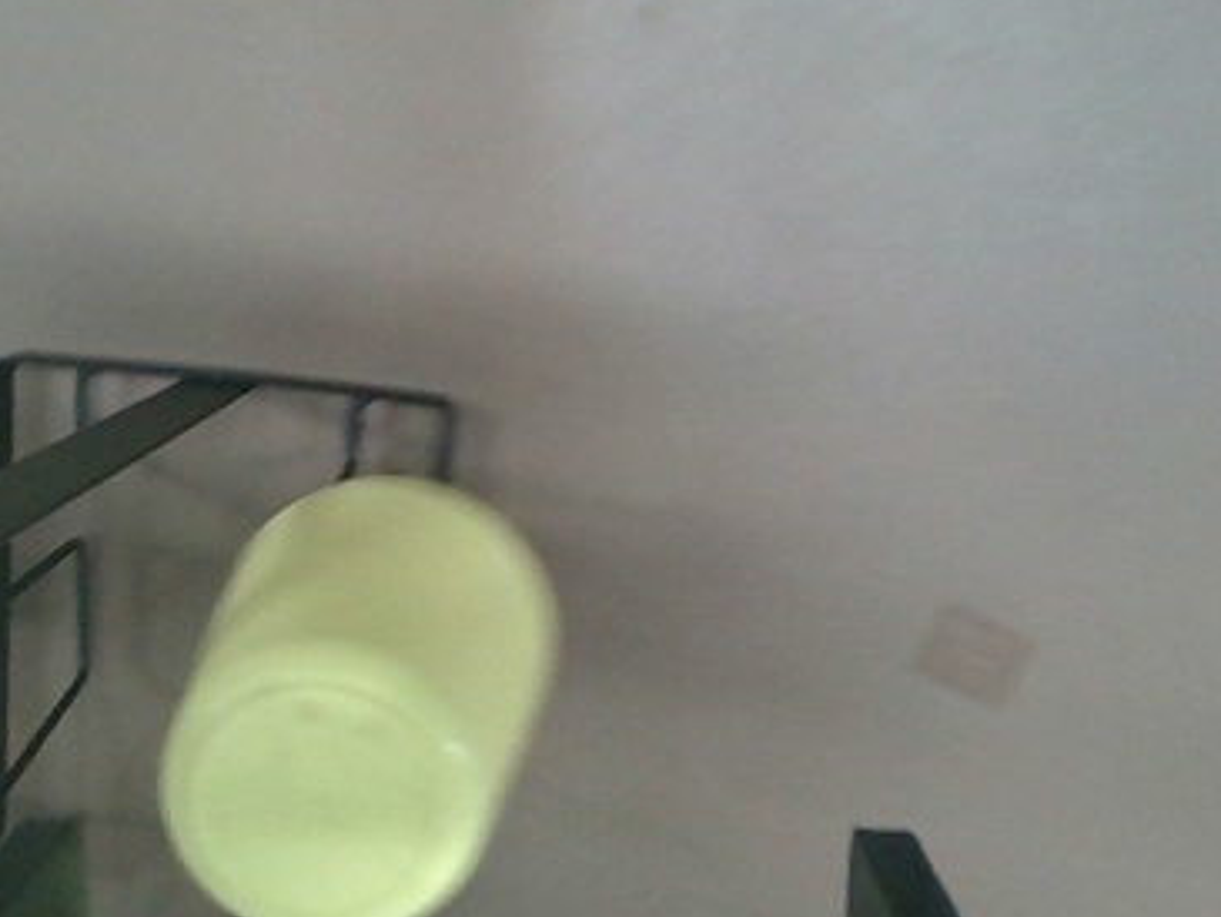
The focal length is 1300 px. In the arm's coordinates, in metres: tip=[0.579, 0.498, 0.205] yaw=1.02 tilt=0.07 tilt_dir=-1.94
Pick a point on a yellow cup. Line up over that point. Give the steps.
Yellow cup: pixel (346, 741)
Where the gripper would land: (571, 502)
Error right in the picture ≈ -0.028 m
Error up in the picture ≈ -0.003 m
Picture right, in the arm's axes = (cos(yaw), sin(yaw)) = (cos(1.02), sin(1.02)) = (0.523, 0.852)
Picture up, in the arm's axes = (-sin(yaw), cos(yaw)) = (-0.852, 0.523)
Move = error right × picture right + error up × picture up = -0.028 × (0.523, 0.852) + (-0.003) × (-0.852, 0.523) = (-0.012, -0.025) m
Target = tip + move = (0.579, 0.498) + (-0.012, -0.025) = (0.567, 0.473) m
Distance to move = √((-0.012)² + (-0.025)²) = 0.028 m
Lined up before moving (within 0.02 m)? 0.028 ≥ 0.02, so no
